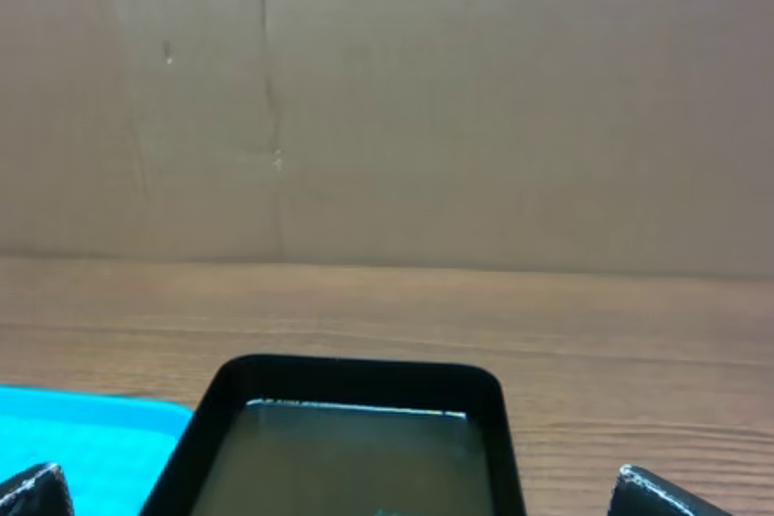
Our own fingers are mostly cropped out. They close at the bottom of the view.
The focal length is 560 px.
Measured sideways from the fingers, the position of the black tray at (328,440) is 0.7 cm left.
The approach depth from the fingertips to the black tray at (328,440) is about 22.1 cm.
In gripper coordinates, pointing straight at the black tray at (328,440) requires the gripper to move down.
